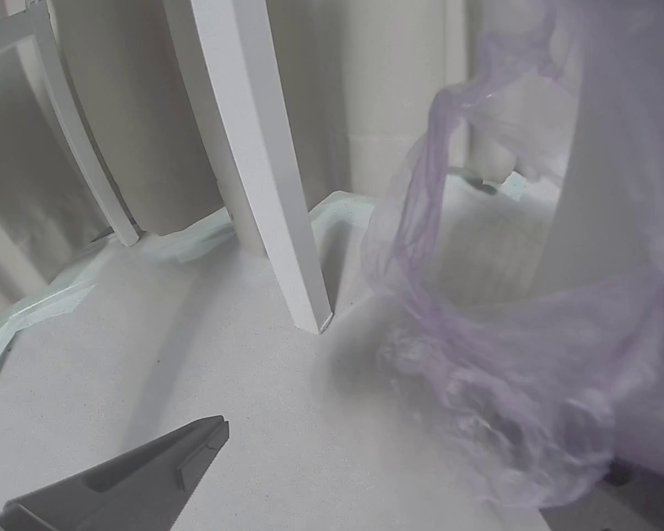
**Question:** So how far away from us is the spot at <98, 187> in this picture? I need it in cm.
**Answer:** It's roughly 35.2 cm from the lens.

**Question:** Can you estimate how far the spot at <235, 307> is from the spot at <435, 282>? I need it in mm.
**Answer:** ~207 mm

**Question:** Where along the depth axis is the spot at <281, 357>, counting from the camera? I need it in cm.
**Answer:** It's 23.6 cm away.

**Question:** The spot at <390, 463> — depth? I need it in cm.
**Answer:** The spot at <390, 463> sits about 16.2 cm away.

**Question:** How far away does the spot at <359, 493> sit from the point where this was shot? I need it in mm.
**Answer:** Roughly 150 mm from the viewpoint.

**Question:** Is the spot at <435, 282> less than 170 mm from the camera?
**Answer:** no

